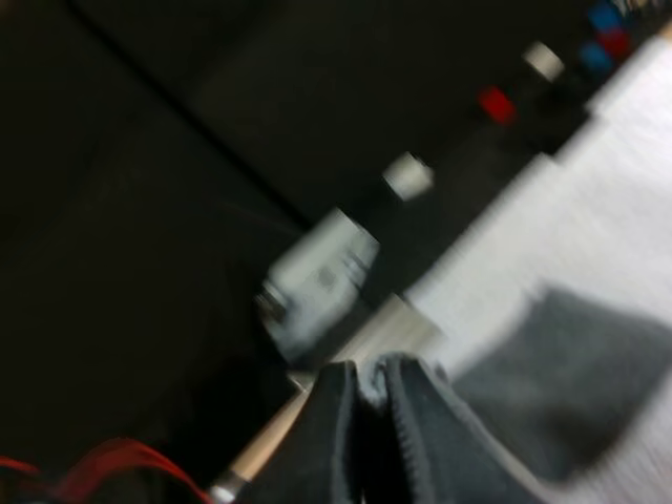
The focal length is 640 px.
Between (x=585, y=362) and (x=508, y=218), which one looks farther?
(x=508, y=218)

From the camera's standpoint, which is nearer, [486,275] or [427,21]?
[486,275]

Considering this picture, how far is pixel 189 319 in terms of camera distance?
3.894ft

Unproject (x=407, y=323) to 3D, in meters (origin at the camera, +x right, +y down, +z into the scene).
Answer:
(0.066, 0.064, 0.658)

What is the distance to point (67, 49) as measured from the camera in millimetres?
974

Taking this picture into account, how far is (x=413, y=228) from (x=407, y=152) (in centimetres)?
19.0

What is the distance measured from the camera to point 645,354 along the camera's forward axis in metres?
0.47

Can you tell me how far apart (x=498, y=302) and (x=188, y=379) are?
79.9 centimetres

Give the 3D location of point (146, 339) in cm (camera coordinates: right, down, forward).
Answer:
(-36.1, 14.2, 117.5)

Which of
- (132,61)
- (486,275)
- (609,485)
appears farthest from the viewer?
(132,61)

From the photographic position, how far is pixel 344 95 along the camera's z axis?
3.724 feet

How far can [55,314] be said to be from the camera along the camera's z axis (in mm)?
1103

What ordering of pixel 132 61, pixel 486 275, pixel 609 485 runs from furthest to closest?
pixel 132 61, pixel 486 275, pixel 609 485

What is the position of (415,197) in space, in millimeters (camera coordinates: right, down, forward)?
(131, -117, 1168)

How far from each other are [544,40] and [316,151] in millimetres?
470

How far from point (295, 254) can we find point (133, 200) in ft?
1.00

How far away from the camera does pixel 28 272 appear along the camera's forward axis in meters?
1.07

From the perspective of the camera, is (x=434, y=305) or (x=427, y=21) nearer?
(x=434, y=305)

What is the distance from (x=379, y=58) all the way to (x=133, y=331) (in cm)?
65.4

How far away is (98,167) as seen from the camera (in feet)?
3.45

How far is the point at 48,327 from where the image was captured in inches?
43.64

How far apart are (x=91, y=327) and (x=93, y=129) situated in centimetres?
34.4

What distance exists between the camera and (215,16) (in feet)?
3.38
